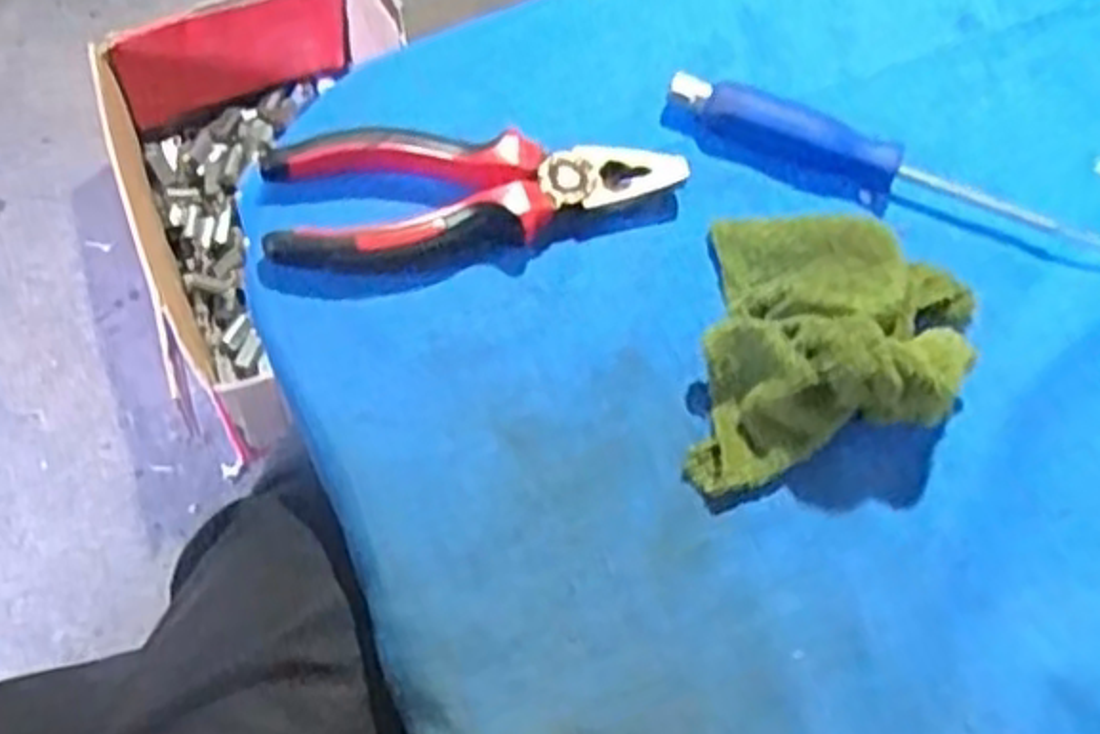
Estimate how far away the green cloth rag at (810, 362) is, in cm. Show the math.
Edge pixels: (735, 219), (735, 504)
Actual size ≈ 9.7 cm
Size in the image = 504 - 219 = 285 px
Focal length ≈ 1130 px
Depth = focal length * actual size / size in the image = 1130 * 9.7 / 285 = 38.5 cm
